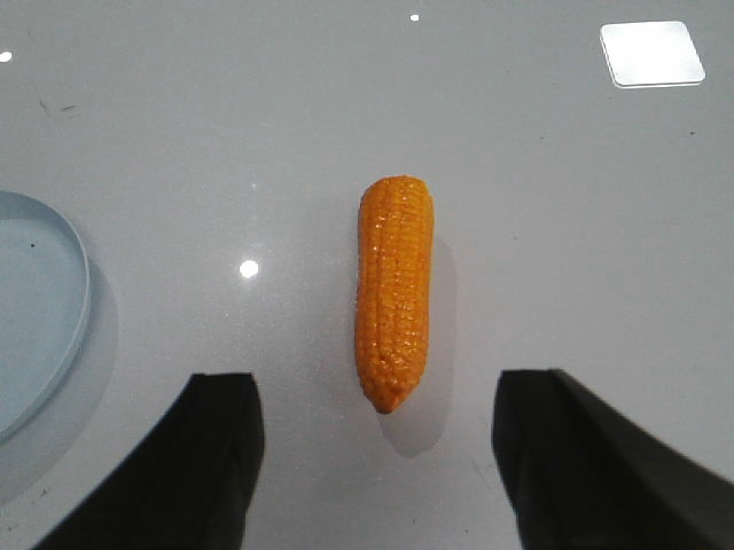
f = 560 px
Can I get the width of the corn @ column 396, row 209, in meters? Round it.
~0.04 m.
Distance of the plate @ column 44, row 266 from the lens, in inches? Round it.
~14 in.
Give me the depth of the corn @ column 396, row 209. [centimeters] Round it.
~31 cm.
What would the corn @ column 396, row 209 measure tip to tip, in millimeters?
~131 mm.
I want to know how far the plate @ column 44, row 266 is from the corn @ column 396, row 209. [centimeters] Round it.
~23 cm.
